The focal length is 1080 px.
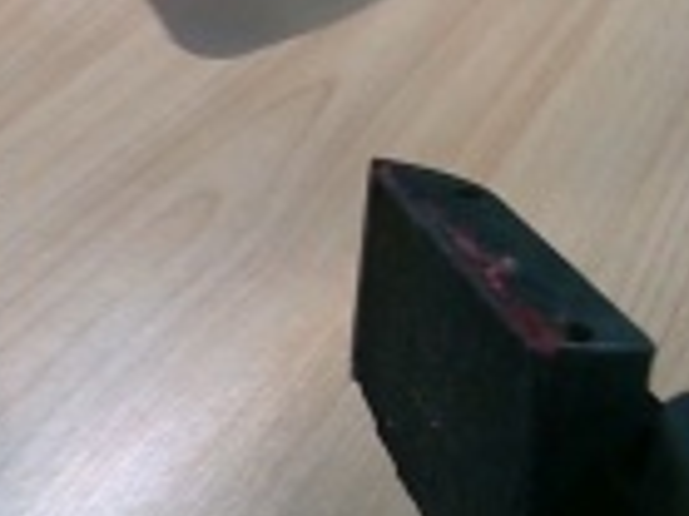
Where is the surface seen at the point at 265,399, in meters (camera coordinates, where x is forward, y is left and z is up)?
(0.175, 0.013, -0.022)

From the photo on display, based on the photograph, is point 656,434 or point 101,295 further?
point 101,295

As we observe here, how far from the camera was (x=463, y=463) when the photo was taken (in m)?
0.09

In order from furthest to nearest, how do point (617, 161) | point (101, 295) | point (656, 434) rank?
point (617, 161), point (101, 295), point (656, 434)

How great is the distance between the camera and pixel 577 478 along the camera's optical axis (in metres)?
0.08

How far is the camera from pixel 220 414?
172 mm

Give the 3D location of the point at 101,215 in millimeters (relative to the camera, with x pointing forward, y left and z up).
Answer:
(203, 46, 8)

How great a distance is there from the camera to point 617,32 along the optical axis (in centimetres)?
27.7

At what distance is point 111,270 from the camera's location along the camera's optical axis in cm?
19.2

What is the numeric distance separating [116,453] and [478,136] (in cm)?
11.2

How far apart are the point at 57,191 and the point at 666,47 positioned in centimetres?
15.1

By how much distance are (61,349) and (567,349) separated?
117 millimetres

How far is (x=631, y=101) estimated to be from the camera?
0.26m

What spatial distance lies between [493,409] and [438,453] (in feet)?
0.04

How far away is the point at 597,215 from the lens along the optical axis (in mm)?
224

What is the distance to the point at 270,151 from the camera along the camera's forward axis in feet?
0.74

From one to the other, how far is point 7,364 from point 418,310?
9.9 cm

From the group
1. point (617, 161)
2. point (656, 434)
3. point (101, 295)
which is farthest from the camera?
point (617, 161)

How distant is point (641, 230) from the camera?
0.22 m

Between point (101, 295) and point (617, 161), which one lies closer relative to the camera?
point (101, 295)

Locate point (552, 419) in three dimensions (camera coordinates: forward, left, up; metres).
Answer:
(0.078, -0.013, -0.011)

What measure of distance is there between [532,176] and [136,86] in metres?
0.09
